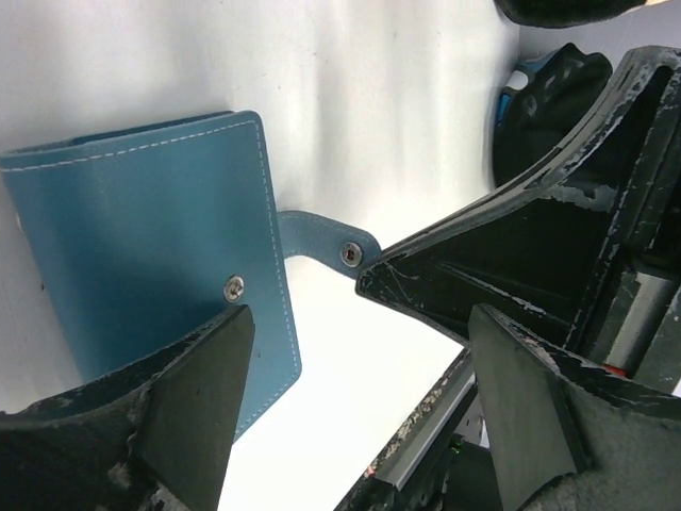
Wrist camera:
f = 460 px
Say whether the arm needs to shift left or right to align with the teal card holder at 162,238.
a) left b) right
a

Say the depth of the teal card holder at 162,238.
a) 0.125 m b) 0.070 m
a

